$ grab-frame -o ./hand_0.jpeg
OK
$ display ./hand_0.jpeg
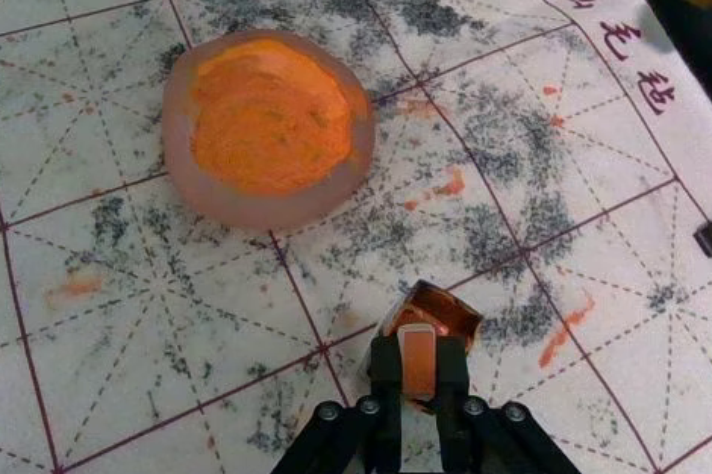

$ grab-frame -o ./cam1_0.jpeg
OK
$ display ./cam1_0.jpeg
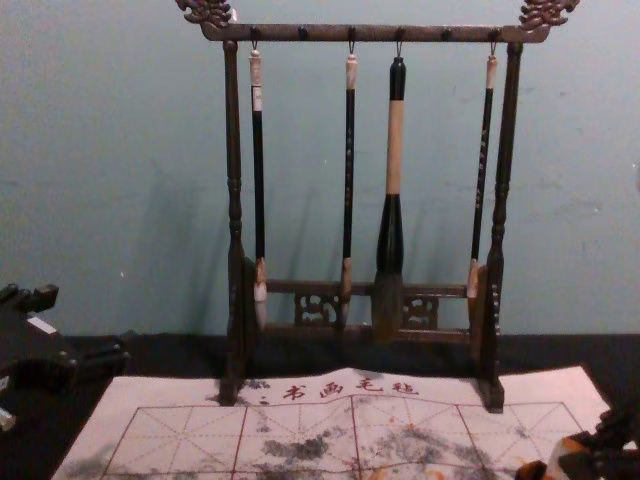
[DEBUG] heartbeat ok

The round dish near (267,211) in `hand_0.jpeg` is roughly 92 millimetres across.
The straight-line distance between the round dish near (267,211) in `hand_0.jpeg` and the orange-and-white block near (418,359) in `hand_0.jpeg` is 115 millimetres.
